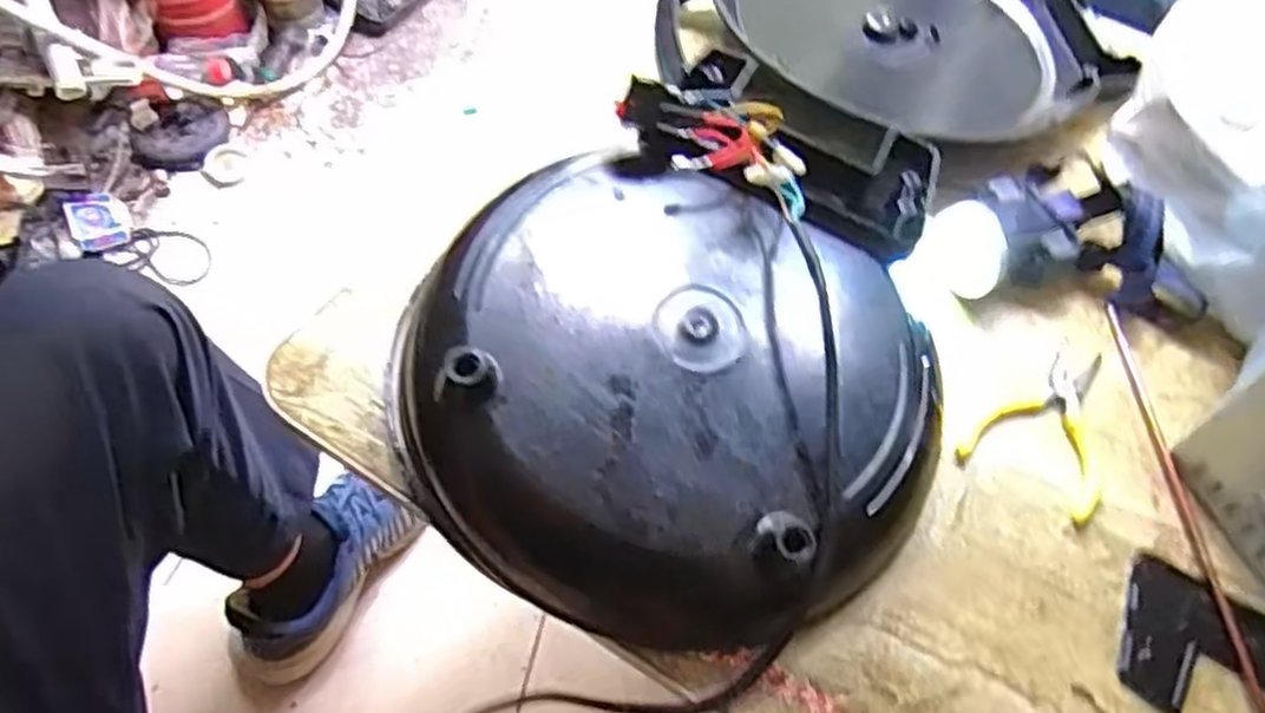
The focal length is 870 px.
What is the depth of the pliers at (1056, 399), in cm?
52.4
